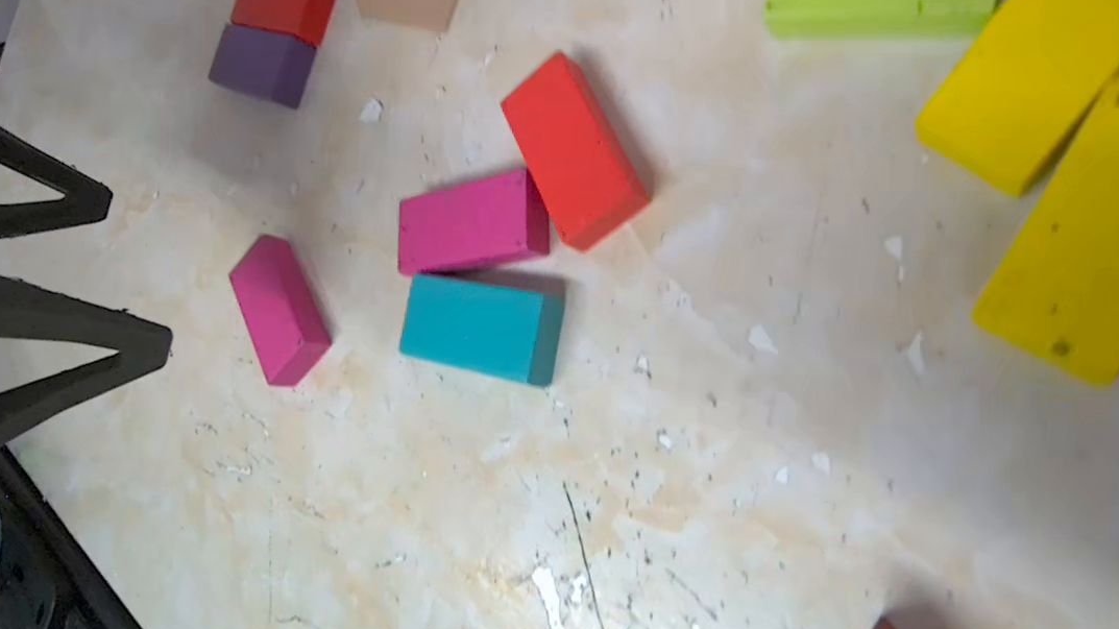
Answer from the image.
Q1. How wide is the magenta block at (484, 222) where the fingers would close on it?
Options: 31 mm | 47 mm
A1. 31 mm

